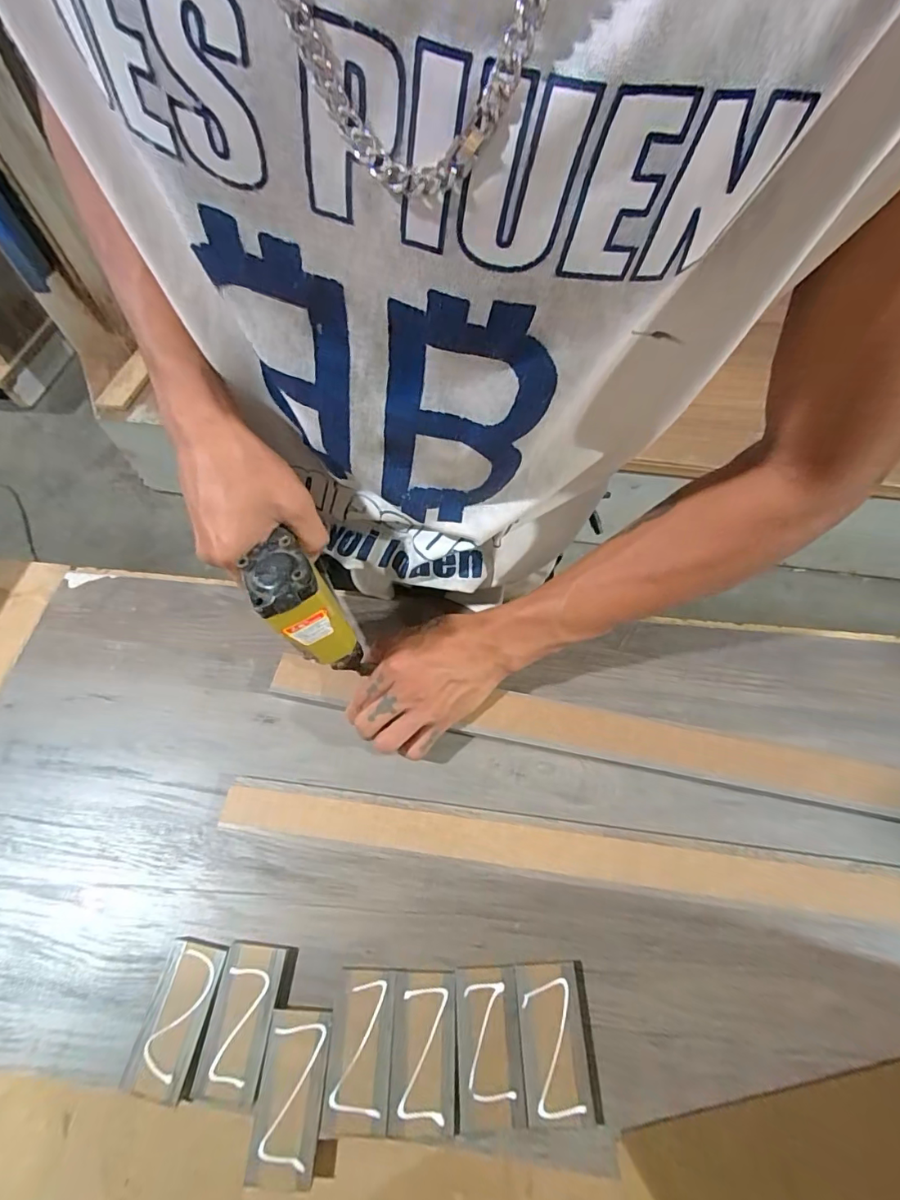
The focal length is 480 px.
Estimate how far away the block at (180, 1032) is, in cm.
32.2
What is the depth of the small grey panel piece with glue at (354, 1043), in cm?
30.9
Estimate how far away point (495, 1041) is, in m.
0.302
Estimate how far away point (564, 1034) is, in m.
0.302
